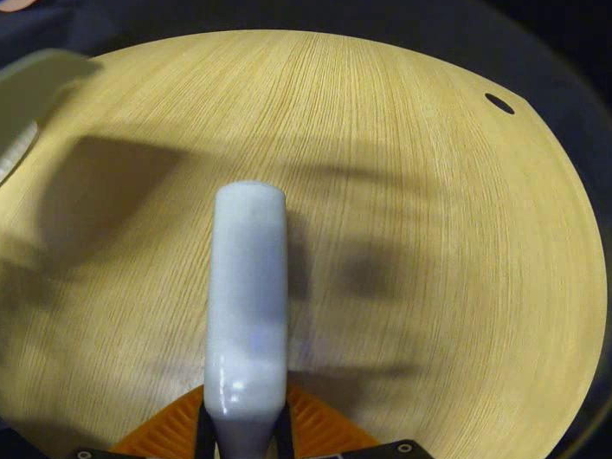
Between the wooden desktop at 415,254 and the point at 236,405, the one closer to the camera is the point at 236,405.
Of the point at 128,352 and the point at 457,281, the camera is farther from the point at 457,281.
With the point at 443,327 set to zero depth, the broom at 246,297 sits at -6 cm.
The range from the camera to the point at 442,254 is 18 cm.
